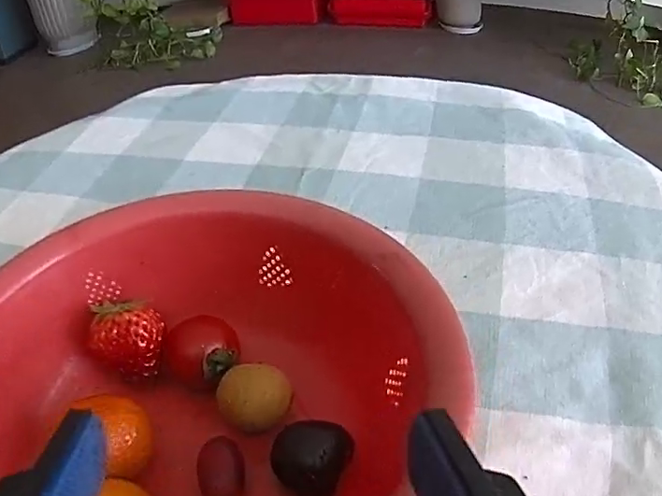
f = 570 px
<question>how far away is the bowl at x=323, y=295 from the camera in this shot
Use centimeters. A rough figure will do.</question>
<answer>It's 23 cm away.</answer>
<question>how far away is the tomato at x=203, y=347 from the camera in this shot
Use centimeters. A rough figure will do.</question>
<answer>It's 22 cm away.</answer>
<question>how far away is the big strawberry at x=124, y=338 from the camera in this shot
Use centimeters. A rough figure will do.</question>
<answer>It's 22 cm away.</answer>
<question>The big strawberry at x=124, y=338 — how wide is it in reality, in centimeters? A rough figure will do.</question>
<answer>3 cm or so.</answer>
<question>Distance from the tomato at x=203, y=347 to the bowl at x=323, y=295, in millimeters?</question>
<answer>approx 52 mm</answer>
